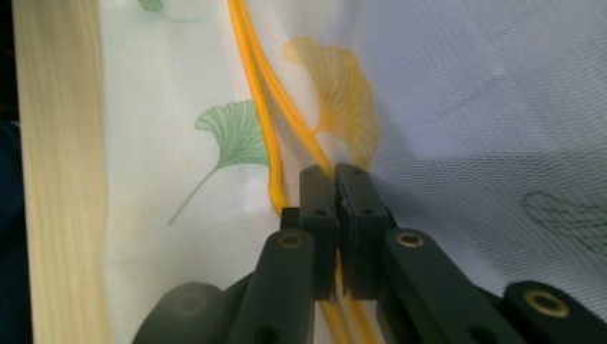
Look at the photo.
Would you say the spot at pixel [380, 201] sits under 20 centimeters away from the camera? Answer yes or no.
Yes
